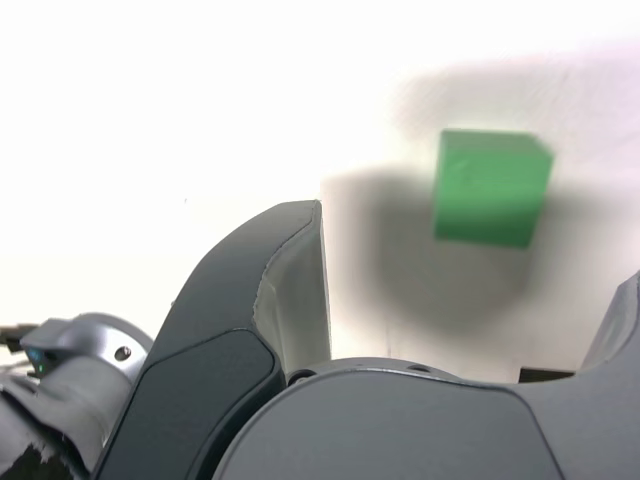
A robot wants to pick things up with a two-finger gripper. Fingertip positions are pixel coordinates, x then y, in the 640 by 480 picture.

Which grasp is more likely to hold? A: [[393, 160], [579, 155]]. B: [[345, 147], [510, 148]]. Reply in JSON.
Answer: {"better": "A", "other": "finger_hits_object"}

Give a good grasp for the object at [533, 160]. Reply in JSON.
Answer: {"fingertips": [[409, 175], [551, 182]]}

